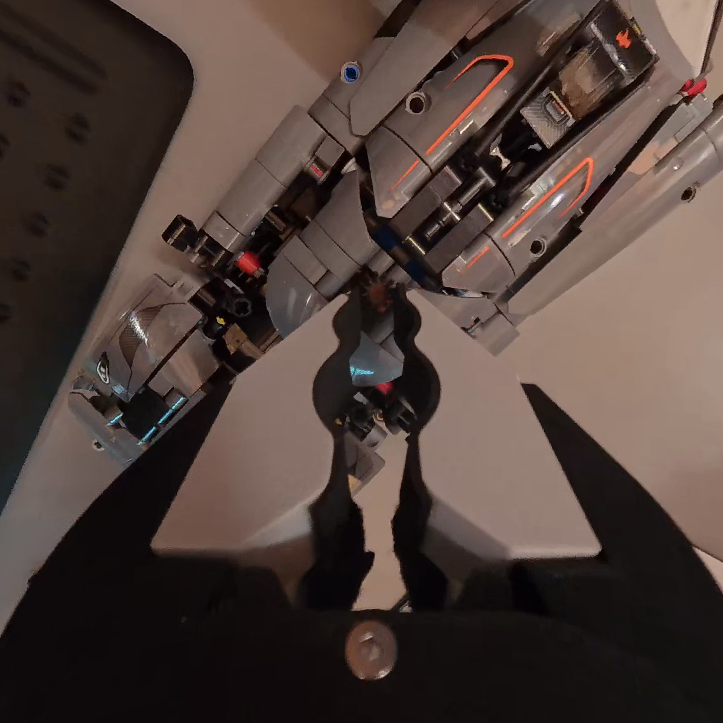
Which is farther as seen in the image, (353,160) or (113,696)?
(353,160)

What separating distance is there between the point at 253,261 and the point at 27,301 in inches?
4.36

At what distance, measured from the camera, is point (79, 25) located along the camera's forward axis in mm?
168

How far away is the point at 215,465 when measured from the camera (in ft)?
0.254

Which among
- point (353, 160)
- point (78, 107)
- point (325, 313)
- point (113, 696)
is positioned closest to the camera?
point (113, 696)

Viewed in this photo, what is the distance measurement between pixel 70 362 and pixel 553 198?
23.2cm

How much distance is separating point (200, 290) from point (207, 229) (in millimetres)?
23

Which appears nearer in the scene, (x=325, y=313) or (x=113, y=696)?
(x=113, y=696)

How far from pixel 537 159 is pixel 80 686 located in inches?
6.37

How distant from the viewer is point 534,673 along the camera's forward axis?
4.9cm

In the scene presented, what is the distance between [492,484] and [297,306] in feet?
0.335

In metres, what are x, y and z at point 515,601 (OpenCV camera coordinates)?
(0.021, 0.032, 0.062)

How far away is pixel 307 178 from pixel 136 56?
8.6 cm

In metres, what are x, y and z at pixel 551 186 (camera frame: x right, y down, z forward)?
(0.063, -0.058, 0.143)

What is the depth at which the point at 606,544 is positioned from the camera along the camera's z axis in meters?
0.065

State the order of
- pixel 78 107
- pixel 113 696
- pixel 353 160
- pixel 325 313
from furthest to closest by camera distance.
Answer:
1. pixel 78 107
2. pixel 353 160
3. pixel 325 313
4. pixel 113 696

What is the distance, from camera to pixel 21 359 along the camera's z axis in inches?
8.28

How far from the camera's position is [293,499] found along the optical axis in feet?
0.235

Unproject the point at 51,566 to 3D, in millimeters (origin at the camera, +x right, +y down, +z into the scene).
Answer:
(-42, 28, 64)

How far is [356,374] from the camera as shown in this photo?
6.52 inches

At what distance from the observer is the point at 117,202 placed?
0.640 feet

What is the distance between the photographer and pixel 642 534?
66 mm
